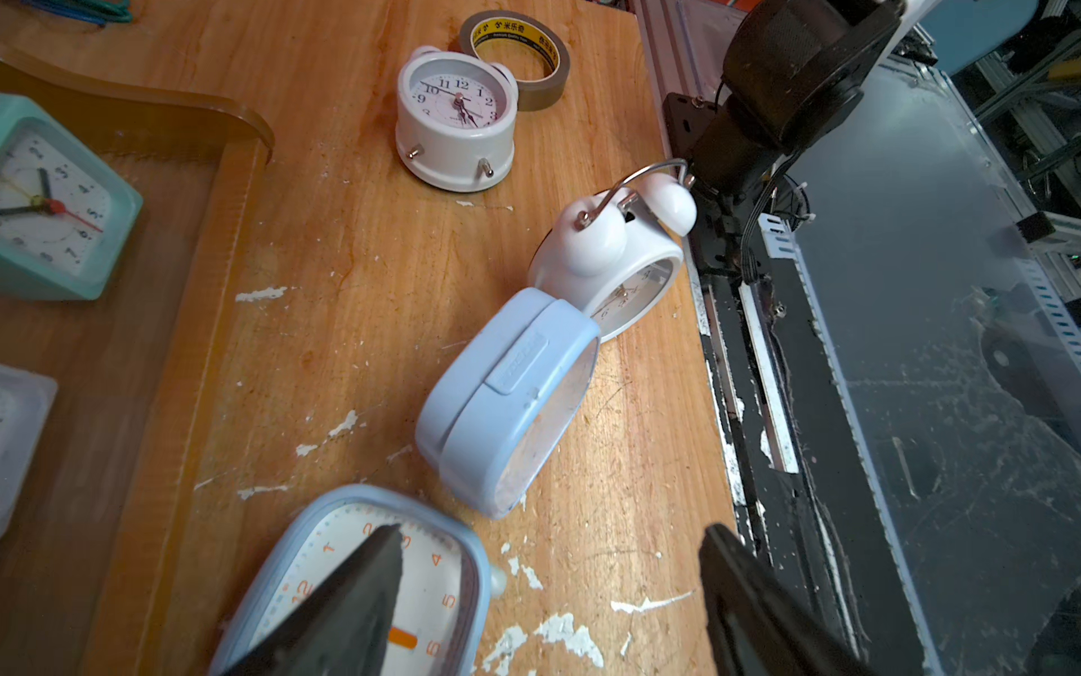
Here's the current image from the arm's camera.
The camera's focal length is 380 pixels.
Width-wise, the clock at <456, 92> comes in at 7.6 cm.
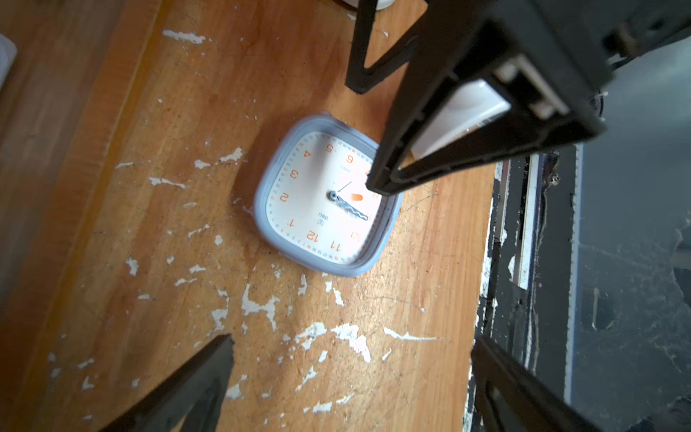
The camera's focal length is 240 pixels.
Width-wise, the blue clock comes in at 9.4 cm.
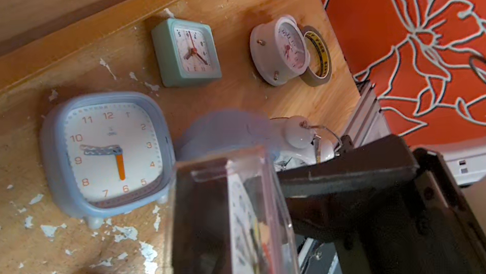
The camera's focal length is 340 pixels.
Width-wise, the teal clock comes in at 6.6 cm.
